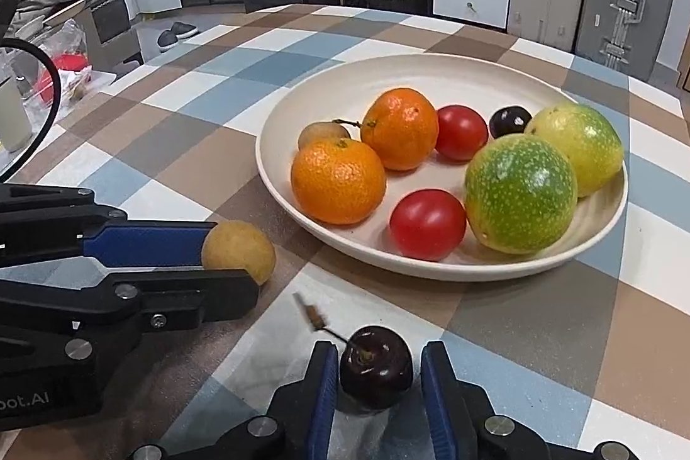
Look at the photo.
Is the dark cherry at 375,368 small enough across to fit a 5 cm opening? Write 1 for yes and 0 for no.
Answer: 1
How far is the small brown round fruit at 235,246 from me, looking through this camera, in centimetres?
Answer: 14.1 cm
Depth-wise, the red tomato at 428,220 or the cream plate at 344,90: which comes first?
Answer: The red tomato
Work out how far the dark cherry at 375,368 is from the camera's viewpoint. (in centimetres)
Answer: 12.3 cm
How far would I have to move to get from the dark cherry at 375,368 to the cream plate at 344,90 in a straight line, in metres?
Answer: 0.210 m
